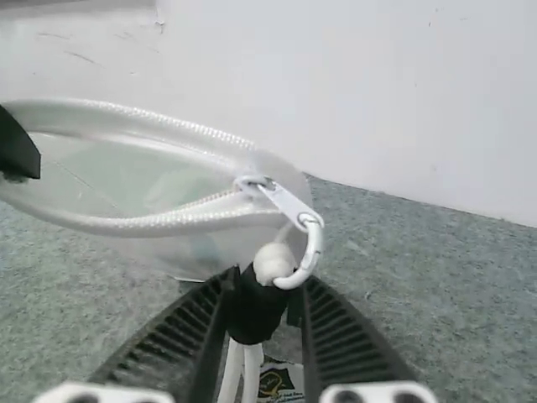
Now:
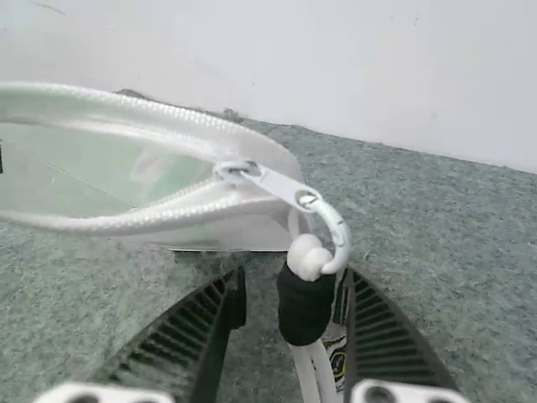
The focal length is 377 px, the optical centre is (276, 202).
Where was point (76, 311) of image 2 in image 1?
[77, 334]
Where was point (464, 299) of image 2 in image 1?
[465, 341]
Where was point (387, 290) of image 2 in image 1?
[388, 328]
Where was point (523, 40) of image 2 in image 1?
[517, 102]
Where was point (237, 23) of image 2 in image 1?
[254, 77]
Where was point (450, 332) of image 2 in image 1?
[450, 373]
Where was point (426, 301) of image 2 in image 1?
[427, 342]
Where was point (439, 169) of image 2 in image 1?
[439, 218]
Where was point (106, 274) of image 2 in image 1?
[109, 299]
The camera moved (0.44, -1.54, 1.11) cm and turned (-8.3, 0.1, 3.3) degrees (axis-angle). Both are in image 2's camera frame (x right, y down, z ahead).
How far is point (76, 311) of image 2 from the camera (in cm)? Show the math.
Match in image 1: (77, 334)
Lens distortion: small
Corrected for the turn = (77, 334) rotated by (8.3, -0.1, -3.3) degrees = (90, 286)
Shift in y = 286 - 311 = -25 px
Pixels from centre = 286 - 202 = 84 px
Depth = (focal length × move down - pixels from centre × move ahead) / shift = (377 × (-1.54) - 84 × 1.11) / (-25) = (-580.58 - 93.24) / (-25) = -673.82 / (-25) = 27.0 cm
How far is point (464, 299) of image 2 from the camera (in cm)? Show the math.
Match in image 1: (465, 341)
Lens distortion: small
Corrected for the turn = (465, 341) rotated by (8.3, -0.1, -3.3) degrees = (463, 271)
Shift in y = 271 - 299 = -28 px
Pixels from centre = 271 - 202 = 69 px
Depth = (focal length × move down - pixels from centre × move ahead) / shift = (377 × (-1.54) - 69 × 1.11) / (-28) = (-580.58 - 76.59) / (-28) = -657.17 / (-28) = 23.5 cm
